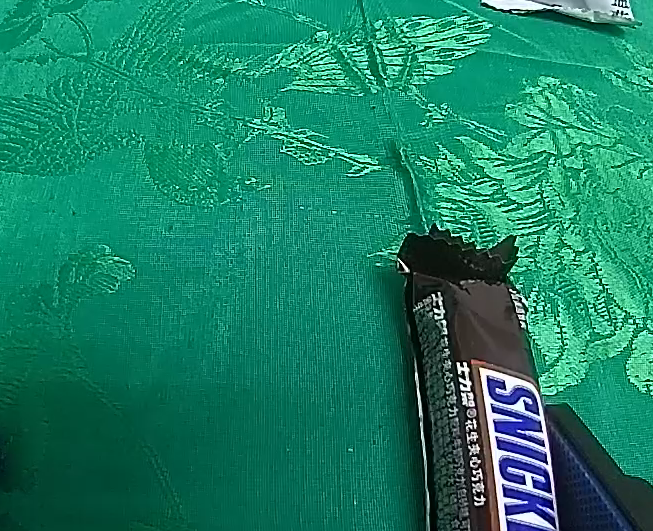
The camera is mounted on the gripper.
the point at [312, 498] depth (from camera) - 0.106 metres.
nearer item, the point at [207, 150] vs the point at [494, 496] - The point at [494, 496].
distance the point at [312, 498] to the point at [207, 150] - 0.087 metres.
camera range to the point at [171, 268] - 0.129 metres.
distance from the point at [463, 366] to the point at [636, 52] - 0.157 metres.
farther object (the point at [636, 52] | the point at [463, 366]) - The point at [636, 52].
the point at [476, 428] camera range - 0.098 metres.
direct distance the point at [476, 428]–the point at [171, 268] - 0.071 metres.
